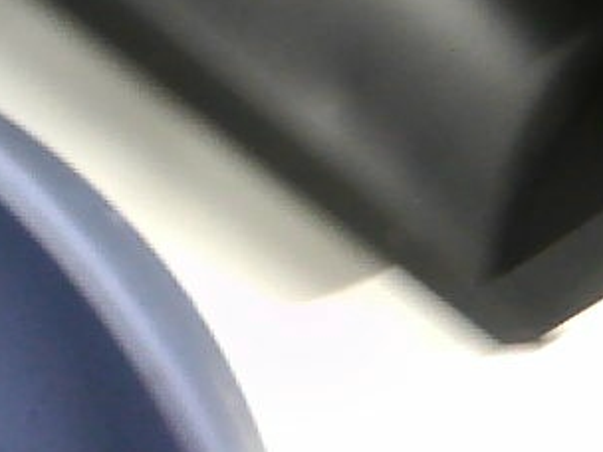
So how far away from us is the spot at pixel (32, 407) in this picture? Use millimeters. The spot at pixel (32, 407) sits about 141 millimeters away.
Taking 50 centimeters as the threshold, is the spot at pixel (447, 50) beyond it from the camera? No.
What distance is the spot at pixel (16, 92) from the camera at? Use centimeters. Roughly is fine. Looks like 36 centimeters.
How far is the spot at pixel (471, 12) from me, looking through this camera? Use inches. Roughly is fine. Roughly 13 inches.
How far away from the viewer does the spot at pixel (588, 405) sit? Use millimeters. Estimated at 522 millimeters.
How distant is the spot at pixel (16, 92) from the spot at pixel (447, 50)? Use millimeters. My estimate is 155 millimeters.
